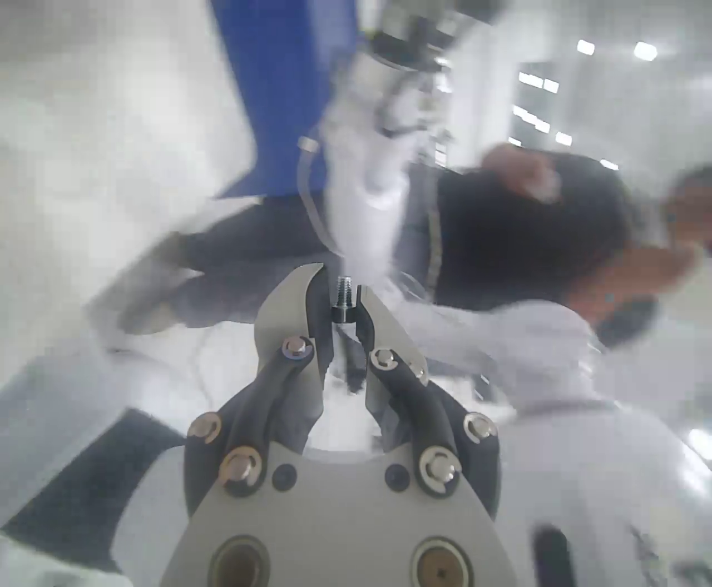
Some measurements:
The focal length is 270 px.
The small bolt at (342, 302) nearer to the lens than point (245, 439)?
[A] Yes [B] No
B
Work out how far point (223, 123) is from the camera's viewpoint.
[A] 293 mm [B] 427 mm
B
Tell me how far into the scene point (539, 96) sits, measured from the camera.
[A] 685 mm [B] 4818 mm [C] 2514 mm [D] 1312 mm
B
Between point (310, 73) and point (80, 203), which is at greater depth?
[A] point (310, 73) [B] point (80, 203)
A
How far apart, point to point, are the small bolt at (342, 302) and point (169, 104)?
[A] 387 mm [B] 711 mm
A
